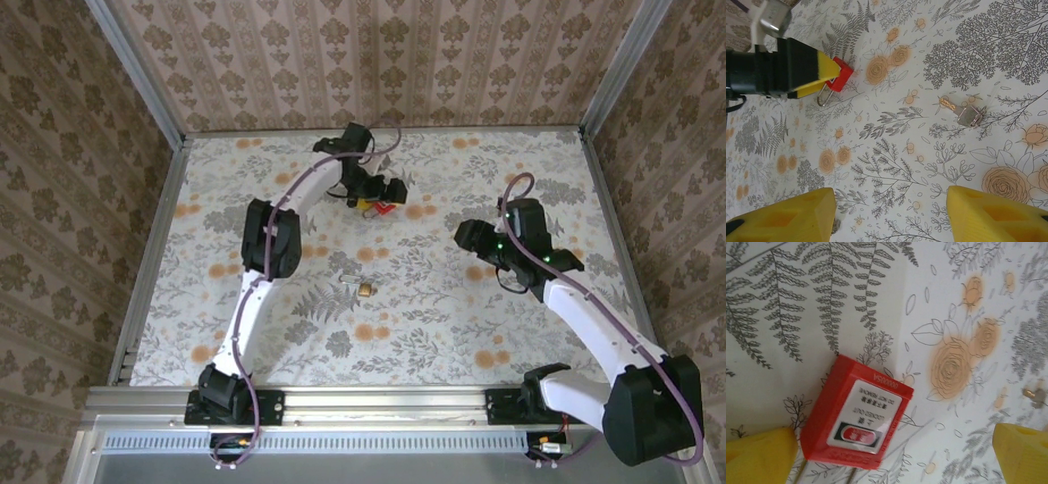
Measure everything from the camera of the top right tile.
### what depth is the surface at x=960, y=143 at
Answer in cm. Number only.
21.3

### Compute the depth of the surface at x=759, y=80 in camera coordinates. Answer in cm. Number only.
22.7

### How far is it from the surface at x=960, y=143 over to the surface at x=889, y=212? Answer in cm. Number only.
12.7

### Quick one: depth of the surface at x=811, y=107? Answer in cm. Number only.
38.1

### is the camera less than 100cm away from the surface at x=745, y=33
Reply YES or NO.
YES

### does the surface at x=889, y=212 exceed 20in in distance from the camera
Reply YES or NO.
NO

